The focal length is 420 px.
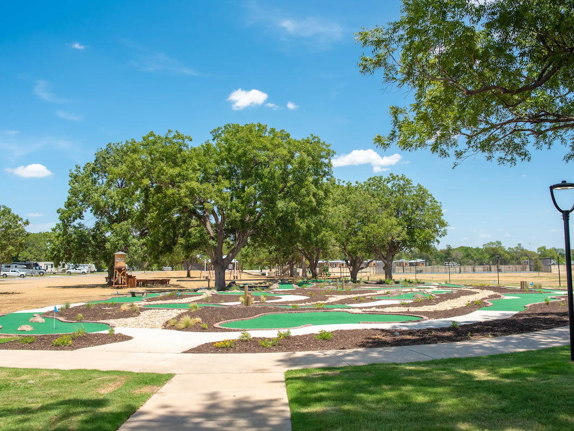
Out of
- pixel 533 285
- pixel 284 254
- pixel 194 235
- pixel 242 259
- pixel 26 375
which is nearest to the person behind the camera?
pixel 26 375

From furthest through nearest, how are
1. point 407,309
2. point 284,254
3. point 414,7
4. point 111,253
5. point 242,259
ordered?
point 242,259
point 284,254
point 111,253
point 407,309
point 414,7

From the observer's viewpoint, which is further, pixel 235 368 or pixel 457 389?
pixel 235 368

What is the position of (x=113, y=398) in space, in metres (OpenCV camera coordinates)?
(-2.36, 2.50, 5.71)

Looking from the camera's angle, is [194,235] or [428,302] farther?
[194,235]

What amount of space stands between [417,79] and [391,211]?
104ft

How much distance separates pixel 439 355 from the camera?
8.56 metres

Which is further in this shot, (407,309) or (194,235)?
(194,235)

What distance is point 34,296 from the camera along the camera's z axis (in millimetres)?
28698

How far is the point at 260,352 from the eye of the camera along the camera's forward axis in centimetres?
942

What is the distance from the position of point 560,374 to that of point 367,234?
105 feet

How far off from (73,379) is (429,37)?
382 inches

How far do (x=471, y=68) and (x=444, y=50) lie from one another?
2.56 feet

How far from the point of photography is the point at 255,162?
31560mm

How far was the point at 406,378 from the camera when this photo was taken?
6467mm

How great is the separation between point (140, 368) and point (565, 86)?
38.3 ft

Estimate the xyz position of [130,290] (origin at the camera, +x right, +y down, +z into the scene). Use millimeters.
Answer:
(-11507, 5548, 30887)

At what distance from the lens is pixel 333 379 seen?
6.66m

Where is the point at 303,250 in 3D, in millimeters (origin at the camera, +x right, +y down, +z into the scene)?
(1840, 3930, 46991)

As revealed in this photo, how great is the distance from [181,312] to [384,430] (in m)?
13.7

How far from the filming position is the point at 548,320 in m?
13.2

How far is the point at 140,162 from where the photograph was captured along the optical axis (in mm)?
30915

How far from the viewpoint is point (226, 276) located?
221ft
